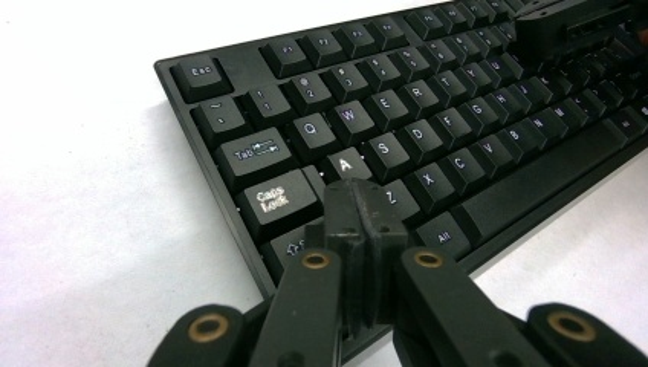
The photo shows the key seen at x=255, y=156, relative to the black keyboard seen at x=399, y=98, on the left.
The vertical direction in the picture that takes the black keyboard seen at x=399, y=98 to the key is down.
